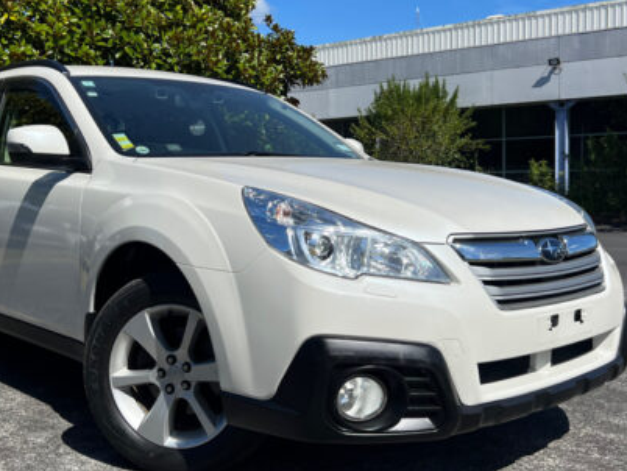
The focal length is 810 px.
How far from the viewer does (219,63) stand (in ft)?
34.7

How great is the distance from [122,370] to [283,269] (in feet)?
3.05

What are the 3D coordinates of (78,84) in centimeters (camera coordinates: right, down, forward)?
(-113, -73, 383)

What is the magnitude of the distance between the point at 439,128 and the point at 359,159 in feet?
71.6

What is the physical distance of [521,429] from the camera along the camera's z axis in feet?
12.5

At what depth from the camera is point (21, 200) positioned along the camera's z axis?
381 cm

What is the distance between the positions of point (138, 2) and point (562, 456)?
27.6 feet

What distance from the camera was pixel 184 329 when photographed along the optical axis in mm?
3010

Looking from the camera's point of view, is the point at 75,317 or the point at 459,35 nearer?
the point at 75,317

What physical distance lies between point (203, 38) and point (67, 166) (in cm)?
731

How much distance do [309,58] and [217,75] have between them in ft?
8.08

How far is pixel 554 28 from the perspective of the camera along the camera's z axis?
27.3 metres

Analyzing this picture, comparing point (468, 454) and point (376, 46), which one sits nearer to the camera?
point (468, 454)

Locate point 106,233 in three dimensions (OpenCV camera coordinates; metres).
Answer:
(-0.83, -0.01, 3.21)

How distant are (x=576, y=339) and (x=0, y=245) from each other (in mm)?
2691

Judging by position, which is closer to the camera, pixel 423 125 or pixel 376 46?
pixel 423 125

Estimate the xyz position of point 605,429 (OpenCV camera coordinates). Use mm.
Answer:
(1333, 890, 3864)

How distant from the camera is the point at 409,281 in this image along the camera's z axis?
266 cm

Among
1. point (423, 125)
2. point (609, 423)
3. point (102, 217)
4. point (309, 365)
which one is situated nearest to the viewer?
point (309, 365)

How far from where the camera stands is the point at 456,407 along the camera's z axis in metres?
2.69

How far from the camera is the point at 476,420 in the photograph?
2.74 m

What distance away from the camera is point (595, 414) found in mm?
4112

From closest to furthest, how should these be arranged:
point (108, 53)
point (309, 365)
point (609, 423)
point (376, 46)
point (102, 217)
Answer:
point (309, 365) < point (102, 217) < point (609, 423) < point (108, 53) < point (376, 46)
